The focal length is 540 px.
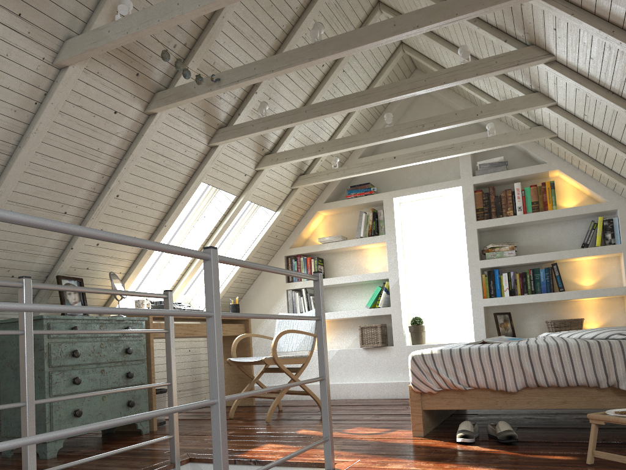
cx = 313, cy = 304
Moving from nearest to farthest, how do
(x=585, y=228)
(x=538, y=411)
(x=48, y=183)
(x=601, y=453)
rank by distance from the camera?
(x=601, y=453) < (x=48, y=183) < (x=538, y=411) < (x=585, y=228)

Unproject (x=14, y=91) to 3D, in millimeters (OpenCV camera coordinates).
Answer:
(-1358, -970, 2446)

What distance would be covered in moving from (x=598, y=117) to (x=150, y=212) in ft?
9.17

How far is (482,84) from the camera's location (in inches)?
154

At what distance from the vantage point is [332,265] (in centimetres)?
526

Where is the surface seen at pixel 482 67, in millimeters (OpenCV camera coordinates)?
(893, -1252, 2839)

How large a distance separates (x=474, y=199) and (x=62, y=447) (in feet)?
11.8

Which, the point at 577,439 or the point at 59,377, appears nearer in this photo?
the point at 577,439

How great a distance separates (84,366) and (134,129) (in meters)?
1.39

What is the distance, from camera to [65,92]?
2.57 meters

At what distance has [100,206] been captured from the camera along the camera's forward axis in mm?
3222

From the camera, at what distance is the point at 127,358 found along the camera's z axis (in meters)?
3.41

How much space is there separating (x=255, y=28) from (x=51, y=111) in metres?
1.30

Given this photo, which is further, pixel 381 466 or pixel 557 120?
pixel 557 120

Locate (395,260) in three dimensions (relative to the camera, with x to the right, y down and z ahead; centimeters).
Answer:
(74, -40, 479)

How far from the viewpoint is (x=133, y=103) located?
2.94 metres

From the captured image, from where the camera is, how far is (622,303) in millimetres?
4216

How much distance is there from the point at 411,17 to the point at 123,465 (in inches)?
96.4

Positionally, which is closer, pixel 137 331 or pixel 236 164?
pixel 137 331

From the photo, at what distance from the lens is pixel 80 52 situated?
240 centimetres

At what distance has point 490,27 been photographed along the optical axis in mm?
2876

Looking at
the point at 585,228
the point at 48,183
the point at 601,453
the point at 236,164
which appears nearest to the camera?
the point at 601,453

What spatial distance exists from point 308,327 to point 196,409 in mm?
1460
